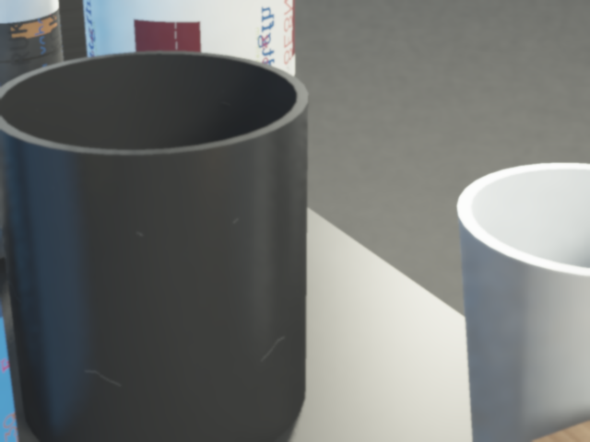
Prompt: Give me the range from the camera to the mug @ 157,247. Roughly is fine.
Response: Roughly 280 mm.

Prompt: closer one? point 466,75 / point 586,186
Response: Point 586,186.

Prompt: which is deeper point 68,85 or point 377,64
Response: Point 377,64.

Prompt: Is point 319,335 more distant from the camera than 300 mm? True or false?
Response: True.

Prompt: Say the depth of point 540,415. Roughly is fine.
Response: Roughly 266 mm.

